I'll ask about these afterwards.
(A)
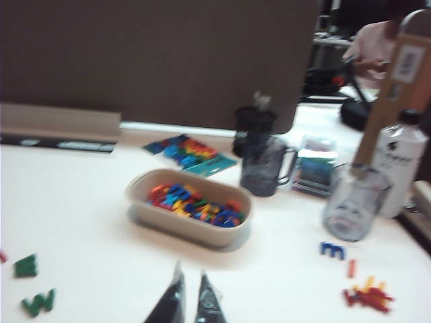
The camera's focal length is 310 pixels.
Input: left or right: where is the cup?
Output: Right
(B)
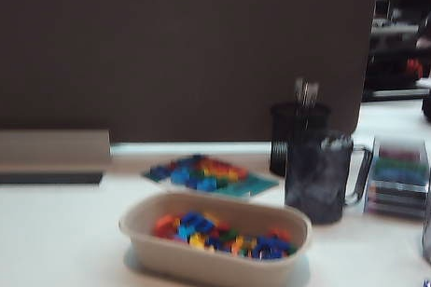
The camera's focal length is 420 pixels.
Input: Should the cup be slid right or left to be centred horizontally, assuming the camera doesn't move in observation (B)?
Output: Left
